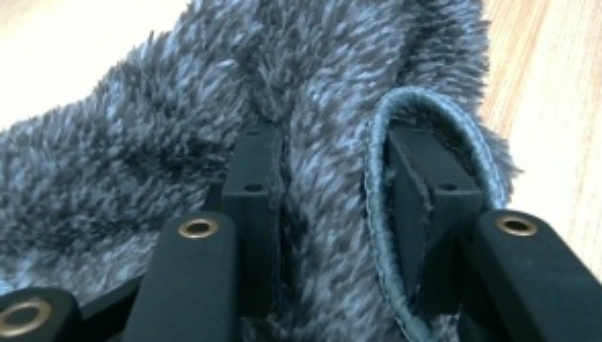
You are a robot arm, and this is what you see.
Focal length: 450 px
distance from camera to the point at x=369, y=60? 0.101 metres
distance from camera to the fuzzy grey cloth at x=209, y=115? 0.112 metres
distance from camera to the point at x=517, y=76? 0.161 metres
